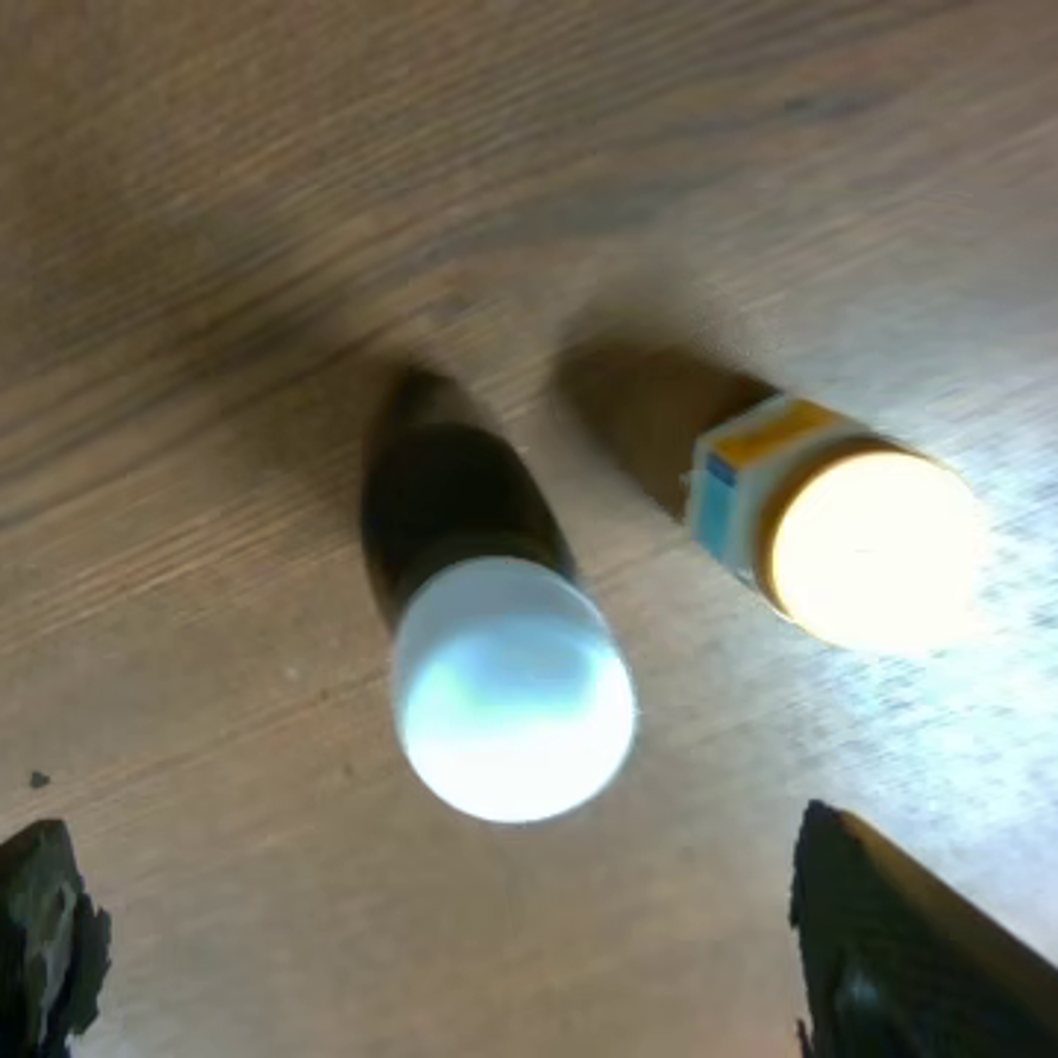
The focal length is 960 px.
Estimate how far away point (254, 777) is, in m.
0.246
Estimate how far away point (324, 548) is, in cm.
22.8
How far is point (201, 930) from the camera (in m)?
0.260
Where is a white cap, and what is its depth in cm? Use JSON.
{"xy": [515, 700], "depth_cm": 11.6}
